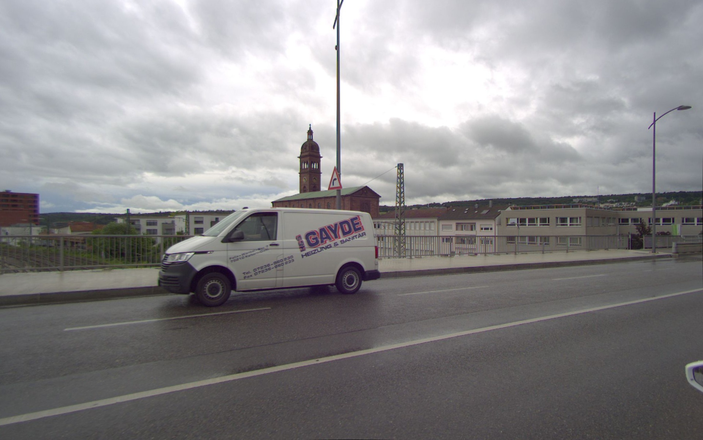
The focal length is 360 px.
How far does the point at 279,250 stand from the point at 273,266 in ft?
1.08

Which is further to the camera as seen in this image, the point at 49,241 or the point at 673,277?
the point at 673,277

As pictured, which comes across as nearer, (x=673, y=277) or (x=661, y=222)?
(x=673, y=277)

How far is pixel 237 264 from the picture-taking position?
23.1ft

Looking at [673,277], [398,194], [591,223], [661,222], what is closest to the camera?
[673,277]

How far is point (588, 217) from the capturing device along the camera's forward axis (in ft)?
208

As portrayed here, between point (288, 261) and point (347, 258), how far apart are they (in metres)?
1.43

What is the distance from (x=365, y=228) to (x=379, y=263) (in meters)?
0.90

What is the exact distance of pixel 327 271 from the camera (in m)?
8.08

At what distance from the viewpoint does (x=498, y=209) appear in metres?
72.8

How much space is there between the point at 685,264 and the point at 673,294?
9.68m

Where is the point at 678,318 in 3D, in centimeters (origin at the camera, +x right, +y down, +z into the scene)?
(531, 150, 589)

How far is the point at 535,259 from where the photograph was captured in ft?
52.1

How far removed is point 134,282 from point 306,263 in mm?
4133

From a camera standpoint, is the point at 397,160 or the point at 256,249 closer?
the point at 256,249

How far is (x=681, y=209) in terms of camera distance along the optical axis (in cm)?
6987

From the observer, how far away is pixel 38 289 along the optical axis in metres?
7.40

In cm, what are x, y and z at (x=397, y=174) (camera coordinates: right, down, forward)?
(418, -449, 3525)

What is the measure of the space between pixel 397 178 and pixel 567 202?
1720 inches

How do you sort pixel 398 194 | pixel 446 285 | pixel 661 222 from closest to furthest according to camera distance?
1. pixel 446 285
2. pixel 398 194
3. pixel 661 222

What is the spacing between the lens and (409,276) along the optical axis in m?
10.5

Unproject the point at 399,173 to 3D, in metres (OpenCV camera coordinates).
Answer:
(4.46, -4.59, 35.27)

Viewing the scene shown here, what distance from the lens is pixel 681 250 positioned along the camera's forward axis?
2353 cm
